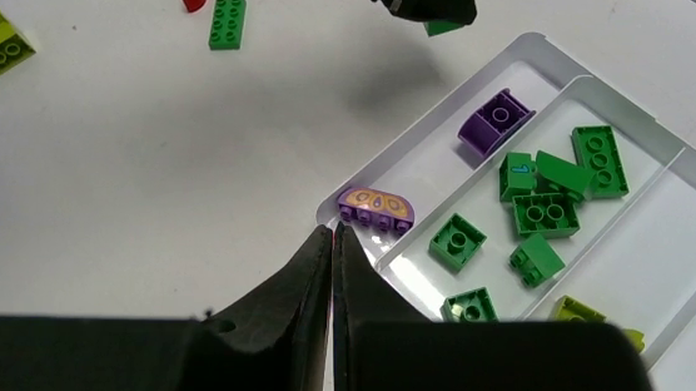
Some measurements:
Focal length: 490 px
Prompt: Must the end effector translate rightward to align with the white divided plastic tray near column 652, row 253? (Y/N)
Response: Y.

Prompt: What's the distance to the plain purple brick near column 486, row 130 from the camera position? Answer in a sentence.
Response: It's 407 mm away.

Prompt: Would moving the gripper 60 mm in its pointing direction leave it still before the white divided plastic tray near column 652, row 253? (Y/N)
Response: Y.

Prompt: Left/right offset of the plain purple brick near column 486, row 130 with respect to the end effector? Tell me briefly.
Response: Should be 114 mm right.

